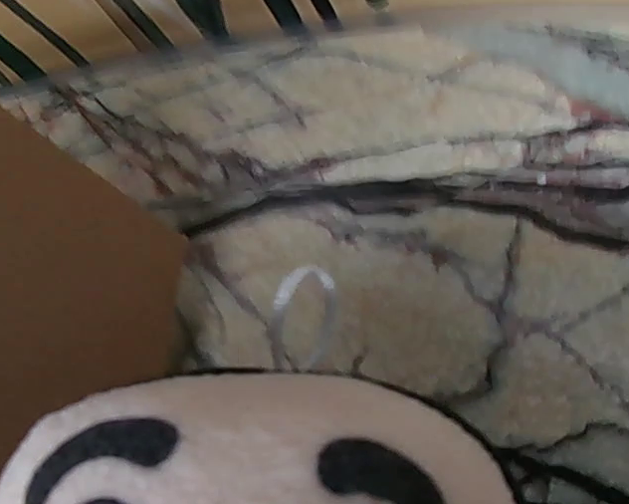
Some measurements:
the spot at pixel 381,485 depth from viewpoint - 7.9cm.
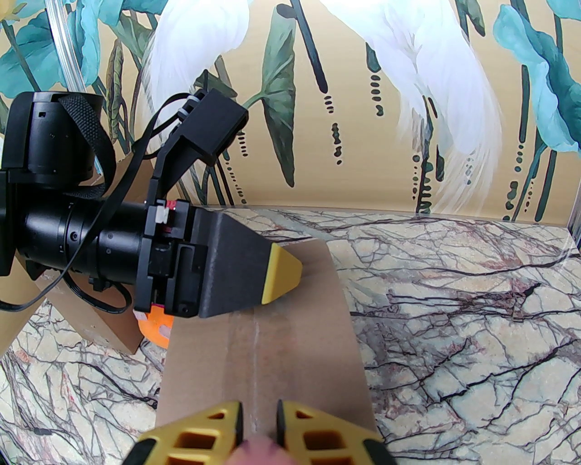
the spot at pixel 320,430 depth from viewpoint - 6.5cm.
